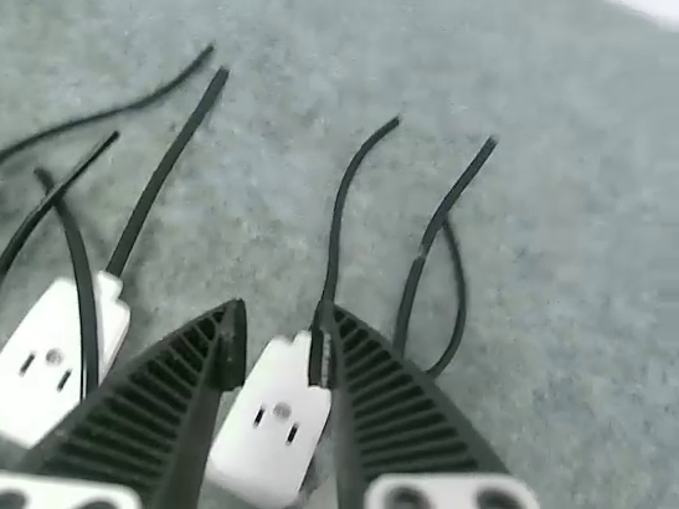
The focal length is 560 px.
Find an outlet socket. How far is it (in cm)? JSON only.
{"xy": [272, 428], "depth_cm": 18.4}
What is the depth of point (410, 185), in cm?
27.7
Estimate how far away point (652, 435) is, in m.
0.244
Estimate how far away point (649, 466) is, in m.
0.236
